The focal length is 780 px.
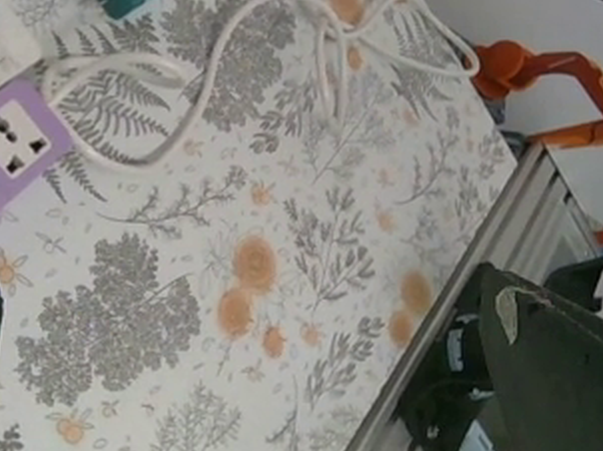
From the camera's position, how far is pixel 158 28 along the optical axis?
53.8 cm

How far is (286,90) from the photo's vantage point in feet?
2.035

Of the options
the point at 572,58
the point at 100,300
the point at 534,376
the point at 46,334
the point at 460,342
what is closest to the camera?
the point at 534,376

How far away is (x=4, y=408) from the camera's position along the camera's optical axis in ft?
1.334

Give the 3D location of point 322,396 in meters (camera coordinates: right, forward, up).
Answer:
(0.014, 0.575, -0.123)

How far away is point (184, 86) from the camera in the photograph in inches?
21.43

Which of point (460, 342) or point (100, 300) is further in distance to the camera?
point (460, 342)

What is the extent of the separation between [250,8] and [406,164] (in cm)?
21.2

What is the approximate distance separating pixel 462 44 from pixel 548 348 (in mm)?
735

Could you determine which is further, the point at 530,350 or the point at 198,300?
the point at 198,300

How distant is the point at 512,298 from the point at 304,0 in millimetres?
567

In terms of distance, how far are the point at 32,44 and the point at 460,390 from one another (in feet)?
1.444

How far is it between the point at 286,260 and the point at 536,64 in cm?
42.7

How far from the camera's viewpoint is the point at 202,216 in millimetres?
531

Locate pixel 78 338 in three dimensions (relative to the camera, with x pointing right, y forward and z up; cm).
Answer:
(-12.9, 44.6, -6.5)

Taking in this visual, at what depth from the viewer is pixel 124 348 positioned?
466mm

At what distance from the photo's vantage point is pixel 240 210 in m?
0.557

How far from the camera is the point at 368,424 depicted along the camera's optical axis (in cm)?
60.5

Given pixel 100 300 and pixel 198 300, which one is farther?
pixel 198 300

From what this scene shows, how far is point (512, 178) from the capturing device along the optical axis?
848 millimetres

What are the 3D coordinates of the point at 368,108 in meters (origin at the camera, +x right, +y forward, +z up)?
(0.058, 0.691, 0.103)

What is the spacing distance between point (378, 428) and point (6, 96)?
370 mm

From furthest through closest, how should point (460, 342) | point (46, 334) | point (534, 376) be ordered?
point (460, 342) → point (46, 334) → point (534, 376)
